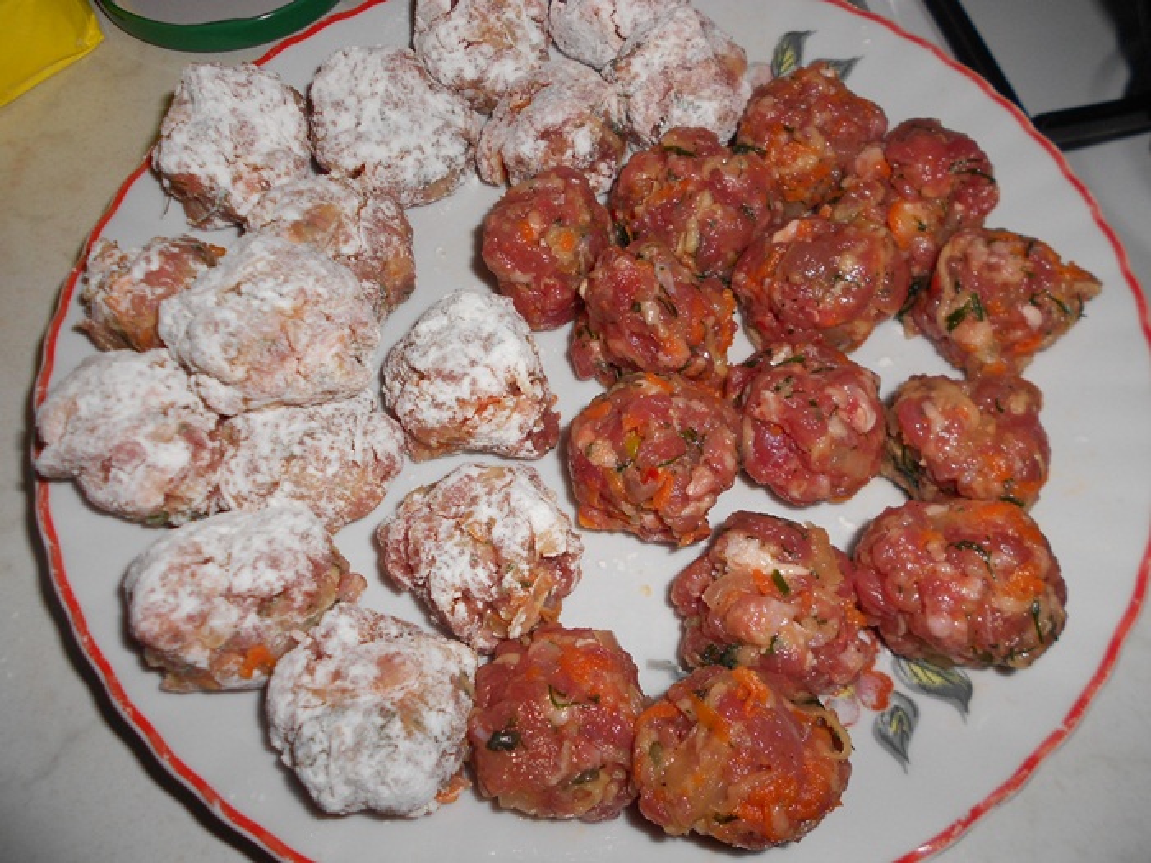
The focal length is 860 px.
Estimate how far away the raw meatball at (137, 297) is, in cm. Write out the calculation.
Endpoints: (88, 256), (224, 255)
Physical size ≈ 3.4 cm
Size in pixels = √((224 − 88)² + (256 − 255)²) = 136 px
Depth = focal length × physical size / size in pixels = 860 × 3.4 / 136 = 21.5 cm
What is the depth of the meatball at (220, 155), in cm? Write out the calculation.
Endpoints: (217, 64), (217, 228)
Physical size ≈ 4.5 cm
Size in pixels = 228 − 64 = 164 px
Depth = focal length × physical size / size in pixels = 860 × 4.5 / 164 = 23.6 cm
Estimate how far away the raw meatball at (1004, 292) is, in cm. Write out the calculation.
Endpoints: (944, 243), (1070, 328)
Physical size ≈ 3.6 cm
Size in pixels = √((1070 − 944)² + (328 − 243)²) = 152 px
Depth = focal length × physical size / size in pixels = 860 × 3.6 / 152 = 20.4 cm
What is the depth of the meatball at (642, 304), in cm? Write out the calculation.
Endpoints: (572, 330), (736, 329)
Physical size ≈ 4.1 cm
Size in pixels = √((736 − 572)² + (330 − 329)²) = 164 px
Depth = focal length × physical size / size in pixels = 860 × 4.1 / 164 = 21.5 cm
